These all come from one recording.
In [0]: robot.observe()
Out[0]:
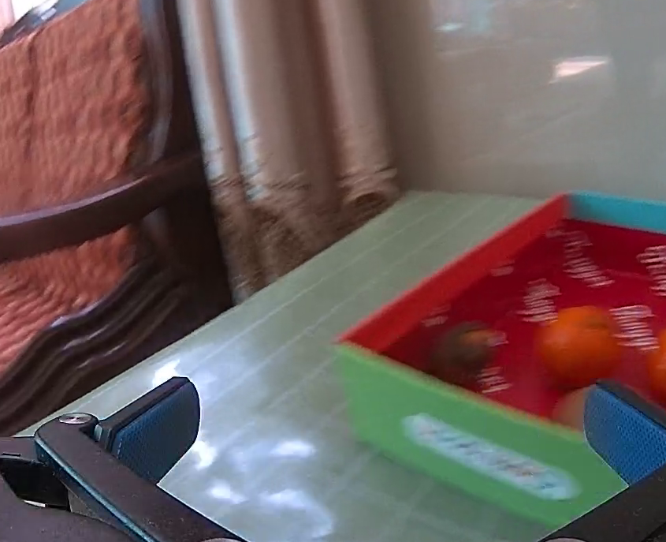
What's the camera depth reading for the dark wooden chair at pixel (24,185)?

1105 mm

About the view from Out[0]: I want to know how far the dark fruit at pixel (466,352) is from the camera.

307 mm

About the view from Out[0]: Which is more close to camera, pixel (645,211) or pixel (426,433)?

Pixel (426,433)

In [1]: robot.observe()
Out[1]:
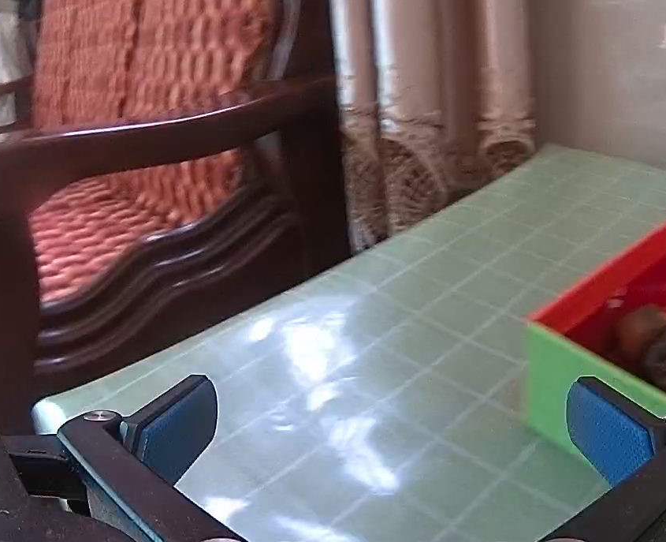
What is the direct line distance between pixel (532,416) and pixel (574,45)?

488 mm

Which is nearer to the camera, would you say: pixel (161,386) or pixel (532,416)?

Pixel (532,416)

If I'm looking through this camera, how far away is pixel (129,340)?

643 mm

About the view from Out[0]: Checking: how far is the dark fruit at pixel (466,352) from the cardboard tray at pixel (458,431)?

83 mm

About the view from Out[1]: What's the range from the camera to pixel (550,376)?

229 mm

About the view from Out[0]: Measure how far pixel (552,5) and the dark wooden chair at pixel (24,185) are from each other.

1049 mm

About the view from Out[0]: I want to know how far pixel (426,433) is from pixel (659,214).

243 mm

